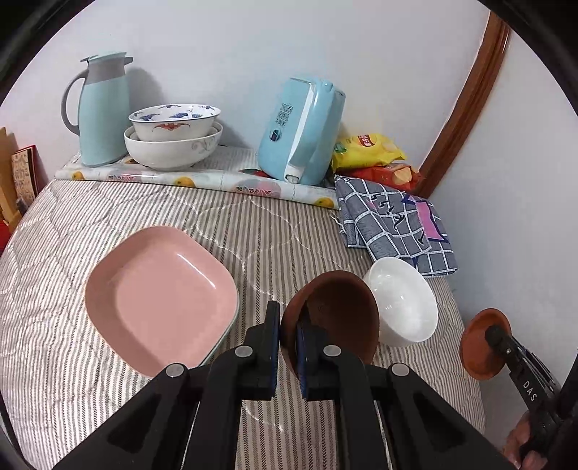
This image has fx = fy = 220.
Of the two, the brown bowl at (335, 318) and the pink plate at (158, 297), the farther is the pink plate.
For pixel (248, 180) versus the white bowl at (400, 303), the deeper object is pixel (248, 180).
Along the optical axis, pixel (374, 137) is offset behind pixel (233, 239) by 13.5 cm.
